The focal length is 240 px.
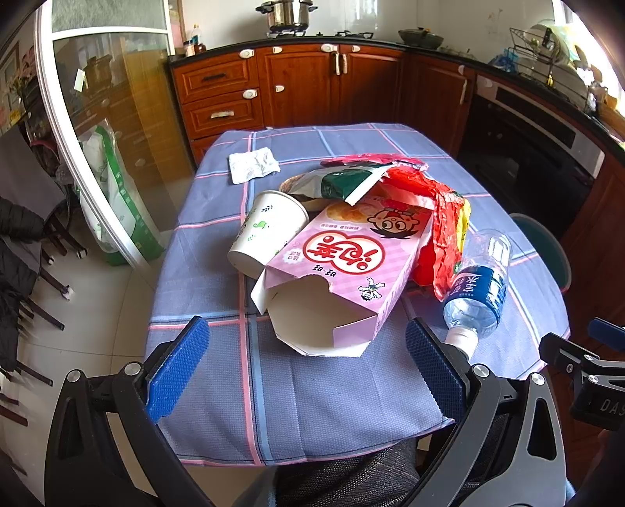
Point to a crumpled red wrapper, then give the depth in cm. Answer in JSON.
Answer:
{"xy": [438, 211], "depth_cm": 20.0}

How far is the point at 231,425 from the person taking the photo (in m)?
0.17

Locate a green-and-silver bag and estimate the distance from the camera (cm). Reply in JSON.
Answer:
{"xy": [336, 183], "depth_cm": 26.4}

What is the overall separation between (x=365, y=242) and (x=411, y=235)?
4.7cm

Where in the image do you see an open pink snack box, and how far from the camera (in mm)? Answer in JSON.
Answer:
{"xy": [344, 265], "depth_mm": 201}

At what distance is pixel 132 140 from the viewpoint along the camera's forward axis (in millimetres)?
689

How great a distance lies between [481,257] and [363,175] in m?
0.17

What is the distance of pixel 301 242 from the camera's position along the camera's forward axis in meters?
0.24

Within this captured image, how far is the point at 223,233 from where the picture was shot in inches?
12.66

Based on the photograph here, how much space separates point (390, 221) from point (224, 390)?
0.23m

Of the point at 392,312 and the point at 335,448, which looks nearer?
the point at 335,448

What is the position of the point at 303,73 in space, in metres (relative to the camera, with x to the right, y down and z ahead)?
(-0.013, -0.901, 0.935)

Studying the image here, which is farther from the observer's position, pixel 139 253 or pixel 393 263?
pixel 139 253

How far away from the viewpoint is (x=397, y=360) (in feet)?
0.66

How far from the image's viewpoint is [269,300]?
0.24 m

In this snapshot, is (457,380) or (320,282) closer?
(457,380)

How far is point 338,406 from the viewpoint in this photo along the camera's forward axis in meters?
0.18

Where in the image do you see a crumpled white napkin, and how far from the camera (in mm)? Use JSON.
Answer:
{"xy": [254, 166], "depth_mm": 433}

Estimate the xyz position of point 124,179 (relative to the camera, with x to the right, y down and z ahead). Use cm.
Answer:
(-71.1, -30.0, 70.7)

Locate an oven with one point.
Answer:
(531, 148)

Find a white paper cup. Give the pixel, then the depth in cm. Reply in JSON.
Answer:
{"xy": [266, 230], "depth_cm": 24.0}

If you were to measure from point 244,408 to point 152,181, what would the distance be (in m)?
1.04

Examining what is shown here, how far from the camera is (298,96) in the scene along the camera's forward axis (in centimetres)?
102.8
